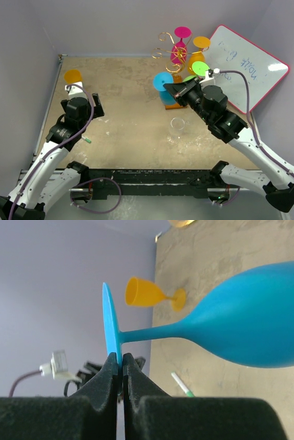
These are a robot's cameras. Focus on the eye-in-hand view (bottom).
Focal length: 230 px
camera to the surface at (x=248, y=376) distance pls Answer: about 47.7 cm
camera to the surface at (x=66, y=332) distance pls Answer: about 73.7 cm
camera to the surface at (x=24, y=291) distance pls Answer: about 69.0 cm
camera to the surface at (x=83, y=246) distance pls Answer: about 80.4 cm
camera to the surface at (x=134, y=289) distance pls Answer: about 65.9 cm
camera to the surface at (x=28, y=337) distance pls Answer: about 67.9 cm
